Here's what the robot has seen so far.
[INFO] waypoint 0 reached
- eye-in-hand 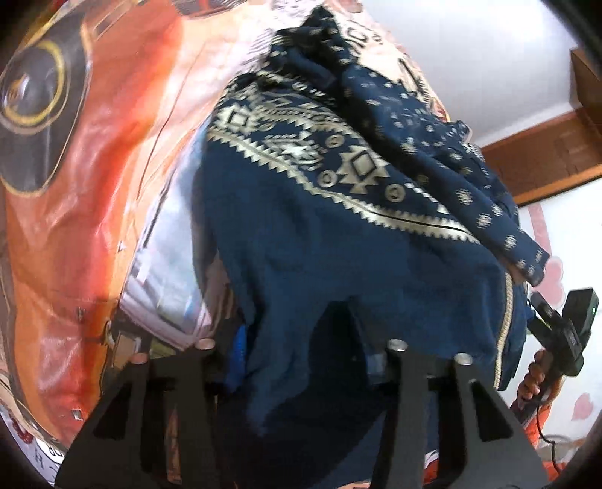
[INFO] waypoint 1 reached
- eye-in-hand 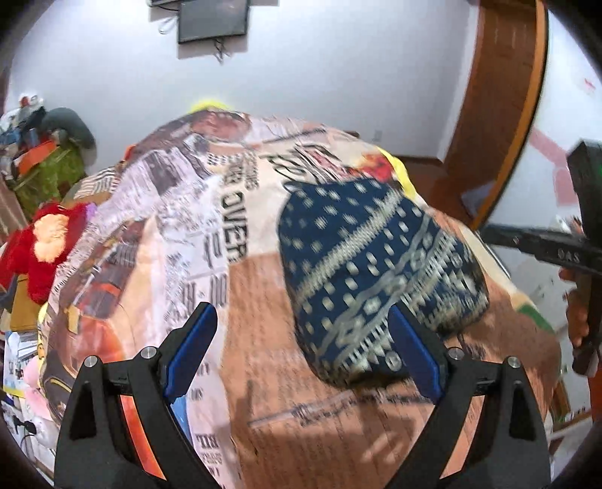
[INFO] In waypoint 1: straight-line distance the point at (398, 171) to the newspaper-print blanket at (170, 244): 56 cm
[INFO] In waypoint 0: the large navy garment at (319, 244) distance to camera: 13 cm
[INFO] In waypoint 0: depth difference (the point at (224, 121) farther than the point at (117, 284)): 4 cm
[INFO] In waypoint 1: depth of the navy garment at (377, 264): 21 cm
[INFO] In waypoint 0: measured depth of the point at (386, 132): 18 cm
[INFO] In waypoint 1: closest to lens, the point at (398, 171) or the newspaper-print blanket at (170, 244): The newspaper-print blanket at (170, 244)
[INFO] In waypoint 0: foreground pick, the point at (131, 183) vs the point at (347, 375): The point at (347, 375)
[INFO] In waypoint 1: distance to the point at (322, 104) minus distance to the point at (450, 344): 122 cm
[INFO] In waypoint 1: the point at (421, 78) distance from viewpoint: 136 cm
